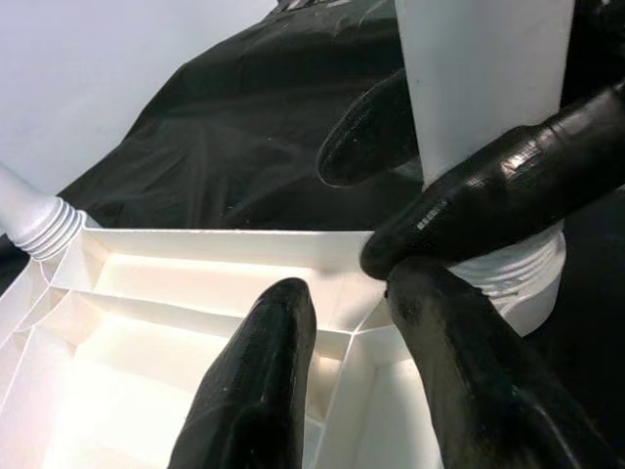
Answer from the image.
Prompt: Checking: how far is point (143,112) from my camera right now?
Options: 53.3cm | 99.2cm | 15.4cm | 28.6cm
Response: 53.3cm

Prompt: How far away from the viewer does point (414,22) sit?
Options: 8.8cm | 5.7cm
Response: 8.8cm

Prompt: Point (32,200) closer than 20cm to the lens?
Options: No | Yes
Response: No

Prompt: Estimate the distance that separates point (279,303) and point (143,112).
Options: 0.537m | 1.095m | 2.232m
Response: 0.537m

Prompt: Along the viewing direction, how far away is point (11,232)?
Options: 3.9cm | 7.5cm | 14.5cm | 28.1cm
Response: 28.1cm

